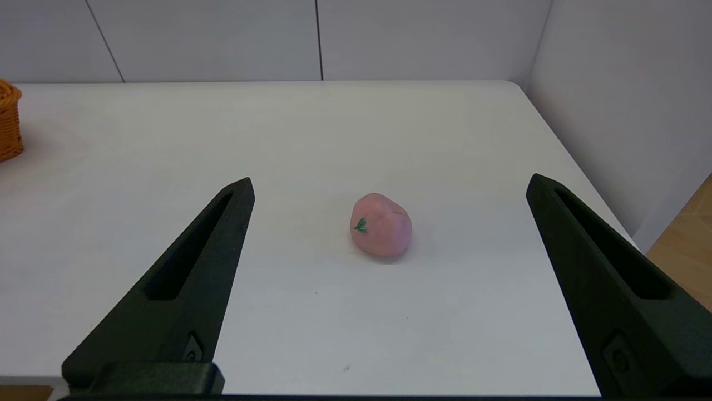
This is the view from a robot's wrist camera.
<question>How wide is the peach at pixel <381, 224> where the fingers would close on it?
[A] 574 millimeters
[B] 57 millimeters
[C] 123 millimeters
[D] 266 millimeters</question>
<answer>B</answer>
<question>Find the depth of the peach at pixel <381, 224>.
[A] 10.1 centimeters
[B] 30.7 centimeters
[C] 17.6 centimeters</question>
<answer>B</answer>
